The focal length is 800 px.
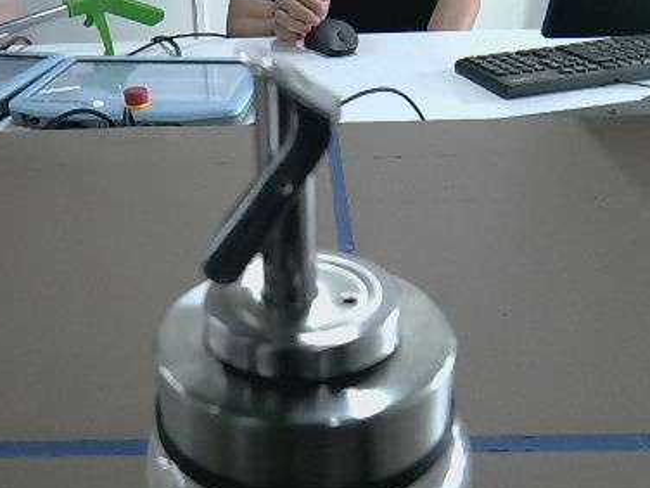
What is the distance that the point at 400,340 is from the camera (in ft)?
0.43

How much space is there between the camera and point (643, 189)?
0.58 meters

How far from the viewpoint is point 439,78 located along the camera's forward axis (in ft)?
3.73

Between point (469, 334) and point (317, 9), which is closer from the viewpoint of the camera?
point (469, 334)

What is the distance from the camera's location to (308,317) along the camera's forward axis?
4.92 inches

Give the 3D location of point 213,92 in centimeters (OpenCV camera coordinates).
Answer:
(-13.9, -18.8, 100.2)

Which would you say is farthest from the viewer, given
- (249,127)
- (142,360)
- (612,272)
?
(249,127)

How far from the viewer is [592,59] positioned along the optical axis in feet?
3.75

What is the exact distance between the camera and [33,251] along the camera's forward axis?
49.7cm

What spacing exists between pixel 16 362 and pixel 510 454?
0.24m

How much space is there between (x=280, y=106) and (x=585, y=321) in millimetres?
358

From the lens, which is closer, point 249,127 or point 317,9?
point 249,127

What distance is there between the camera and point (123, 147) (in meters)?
0.65

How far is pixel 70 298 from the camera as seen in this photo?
449 mm

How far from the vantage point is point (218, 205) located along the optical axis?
558 millimetres

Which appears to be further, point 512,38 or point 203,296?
point 512,38

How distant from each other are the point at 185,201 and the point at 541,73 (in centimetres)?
67.6

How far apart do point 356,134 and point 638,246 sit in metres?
0.25

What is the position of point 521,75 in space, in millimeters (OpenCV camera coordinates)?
(252, -217, 1085)

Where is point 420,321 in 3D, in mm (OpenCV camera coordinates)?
(16, 13, 137)

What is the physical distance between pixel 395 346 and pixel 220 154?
1.719ft

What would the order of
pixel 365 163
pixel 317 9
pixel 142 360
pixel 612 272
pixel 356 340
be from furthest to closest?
pixel 317 9
pixel 365 163
pixel 612 272
pixel 142 360
pixel 356 340

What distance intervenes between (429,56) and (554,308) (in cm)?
84.1
